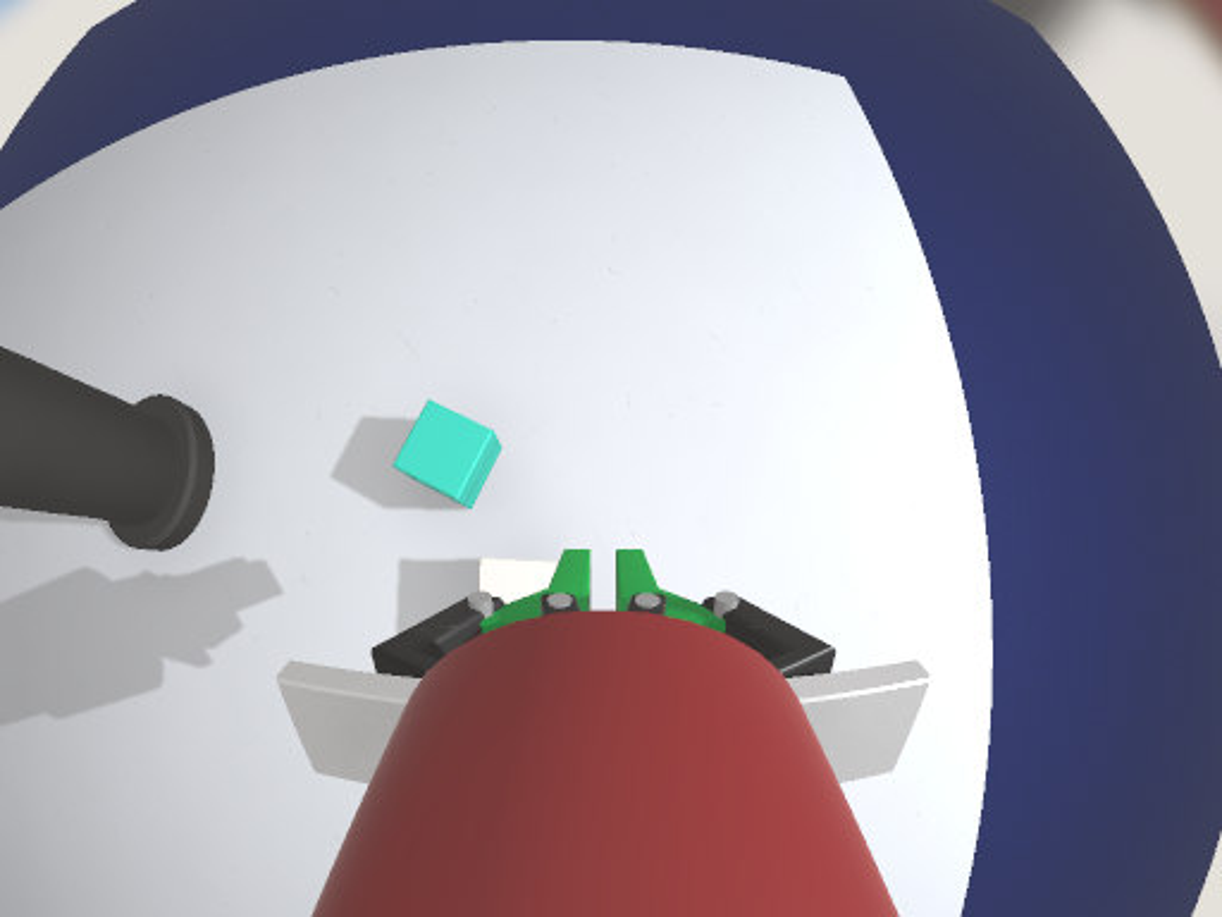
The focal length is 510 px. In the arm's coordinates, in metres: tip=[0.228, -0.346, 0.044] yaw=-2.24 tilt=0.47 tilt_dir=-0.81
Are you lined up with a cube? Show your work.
Cube: at (449, 454)
Where the gripper would land: (586, 574)
Offset right in the picture ~ -0.058 m
Offset up in the picture ~ 0.048 m
Picture right, in the arm's axes = (cos(yaw), sin(yaw)) = (cos(-2.24), sin(-2.24)) = (-0.620, -0.784)
Picture up, in the arm's axes = (-sin(yaw), cos(yaw)) = (0.784, -0.620)
Move = offset right * picture right + offset up * picture up = -0.058 * (-0.620, -0.784) + 0.048 * (0.784, -0.620) = (0.074, 0.016) m
Target = tip + move = (0.228, -0.346) + (0.074, 0.016) = (0.302, -0.330) m
Length of the move = sqrt(0.074**2 + 0.016**2) = 0.076 m
Lined up (within 0.02 m)? 0.076 >= 0.02, so no
